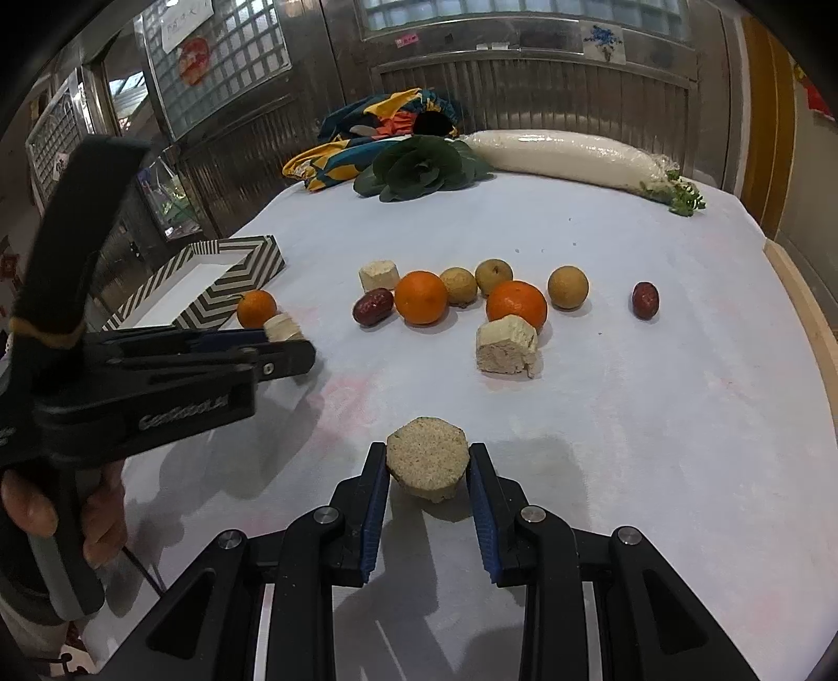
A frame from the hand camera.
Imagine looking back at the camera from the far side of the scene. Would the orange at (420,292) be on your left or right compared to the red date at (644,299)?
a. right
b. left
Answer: a
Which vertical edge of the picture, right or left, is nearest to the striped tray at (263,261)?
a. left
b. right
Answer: a
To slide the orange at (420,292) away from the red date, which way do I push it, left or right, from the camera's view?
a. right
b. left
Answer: b
